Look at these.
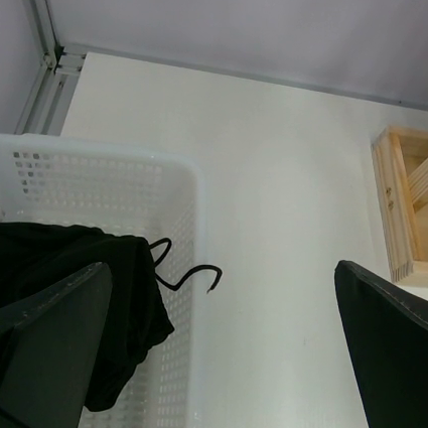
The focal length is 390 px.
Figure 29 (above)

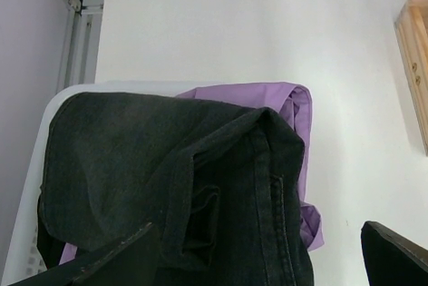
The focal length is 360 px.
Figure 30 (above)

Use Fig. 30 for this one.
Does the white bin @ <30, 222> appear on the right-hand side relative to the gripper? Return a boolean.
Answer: False
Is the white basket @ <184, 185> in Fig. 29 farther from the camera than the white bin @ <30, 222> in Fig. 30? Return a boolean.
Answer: True
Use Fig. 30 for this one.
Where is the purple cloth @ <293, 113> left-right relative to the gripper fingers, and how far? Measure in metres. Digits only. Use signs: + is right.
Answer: 0.030
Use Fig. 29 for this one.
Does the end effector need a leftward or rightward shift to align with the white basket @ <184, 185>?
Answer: left
